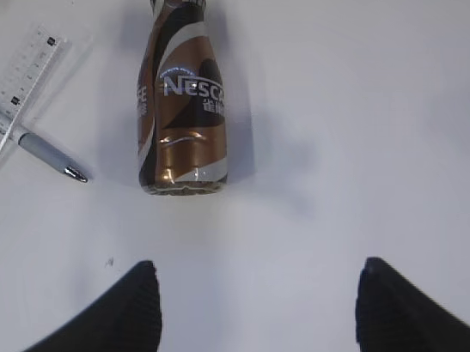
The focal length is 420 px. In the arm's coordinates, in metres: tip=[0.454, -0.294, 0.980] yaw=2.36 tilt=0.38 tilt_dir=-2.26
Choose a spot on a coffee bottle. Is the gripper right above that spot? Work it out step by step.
Coffee bottle: at (180, 87)
Going straight down, the gripper lands at: (259, 205)
Gap right in the image ≈ -0.048 m
Gap up in the image ≈ 0.078 m
Image right, in the arm's axes = (cos(yaw), sin(yaw)) = (cos(2.36), sin(2.36)) = (-0.710, 0.704)
Image up, in the arm's axes = (-sin(yaw), cos(yaw)) = (-0.704, -0.710)
Move = gap right * image right + gap up * image up = -0.048 * (-0.710, 0.704) + 0.078 * (-0.704, -0.710) = (-0.021, -0.089) m
Goal = tip + move = (0.454, -0.294) + (-0.021, -0.089) = (0.433, -0.383) m
Distance to move = sqrt((-0.021)^2 + (-0.089)^2) = 0.091 m
Lined up (within 0.02 m)? 0.091 >= 0.02, so no
